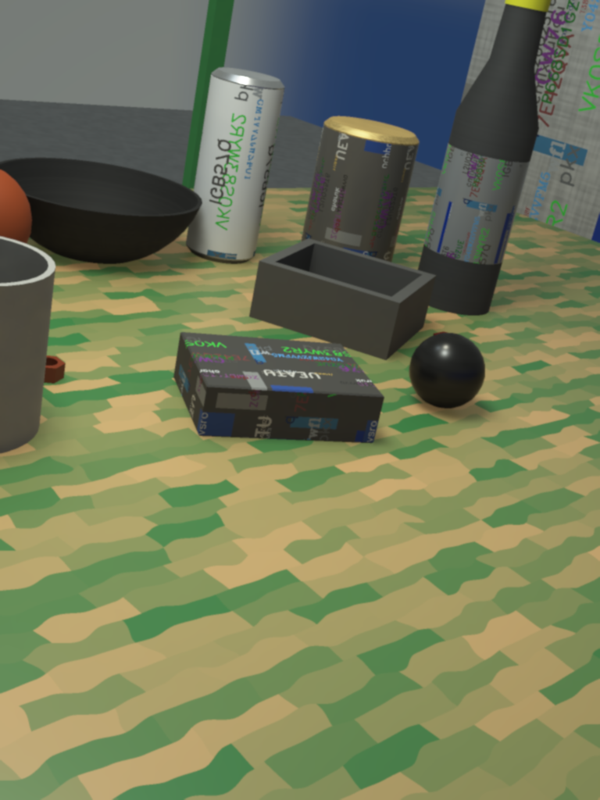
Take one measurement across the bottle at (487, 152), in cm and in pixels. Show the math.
Actual span ≈ 5.8 cm
Opposite edges: (448, 143), (529, 163)
Span in the image = √((529 − 448)² + (163 − 143)²) = 83 px
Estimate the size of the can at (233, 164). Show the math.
Actual span ≈ 13.7 cm
Opposite edges: (217, 262), (249, 71)
Span in the image = √((249 − 217)² + (262 − 71)²) = 194 px
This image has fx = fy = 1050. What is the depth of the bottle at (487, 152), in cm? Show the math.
Distance = focal length × actual span / span in the image = 1050 × 5.8 / 83 = 73.4 cm
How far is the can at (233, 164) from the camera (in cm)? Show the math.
Distance = focal length × actual span / span in the image = 1050 × 13.7 / 194 = 74.1 cm
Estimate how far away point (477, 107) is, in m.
0.726
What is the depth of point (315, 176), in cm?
80.4
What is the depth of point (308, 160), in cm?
551.9
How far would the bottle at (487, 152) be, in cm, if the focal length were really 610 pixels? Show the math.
Distance = focal length × actual span / span in the image = 610 × 5.8 / 83 = 42.6 cm
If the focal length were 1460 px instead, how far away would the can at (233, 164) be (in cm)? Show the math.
Distance = focal length × actual span / span in the image = 1460 × 13.7 / 194 = 103.1 cm
